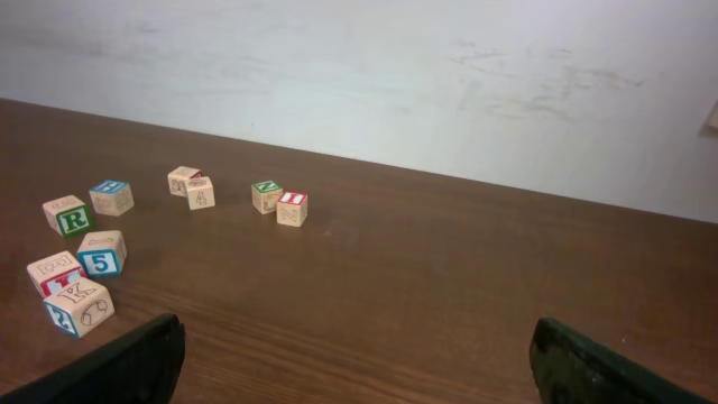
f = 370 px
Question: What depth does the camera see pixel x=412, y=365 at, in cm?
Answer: ~28.9 centimetres.

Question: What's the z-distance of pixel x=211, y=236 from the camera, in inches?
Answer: ~16.3 inches.

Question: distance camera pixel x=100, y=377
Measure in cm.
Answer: ~6.5 centimetres.

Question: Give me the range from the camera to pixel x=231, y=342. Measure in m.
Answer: ~0.293 metres.

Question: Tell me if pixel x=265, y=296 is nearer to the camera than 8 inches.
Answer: Nope.

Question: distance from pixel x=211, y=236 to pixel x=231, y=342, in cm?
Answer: ~15.6 centimetres.

